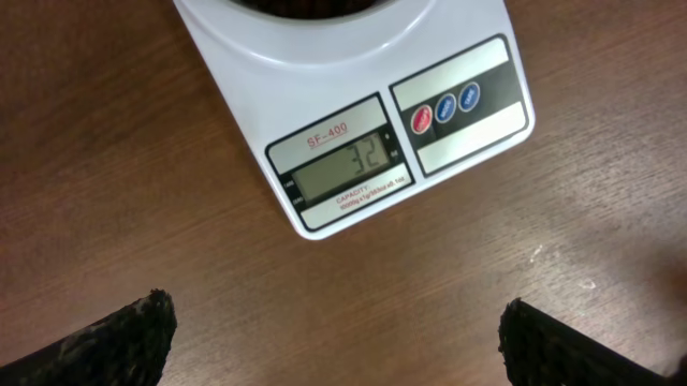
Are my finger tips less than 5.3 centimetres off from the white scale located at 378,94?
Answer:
No
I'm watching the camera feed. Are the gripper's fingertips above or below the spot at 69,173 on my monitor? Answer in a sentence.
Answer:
In the picture, the gripper's fingertips are below the spot at 69,173.
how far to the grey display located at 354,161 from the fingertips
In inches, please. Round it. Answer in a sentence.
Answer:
The distance from the fingertips to the grey display located at 354,161 is 4 inches.
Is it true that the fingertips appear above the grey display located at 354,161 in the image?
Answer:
No.
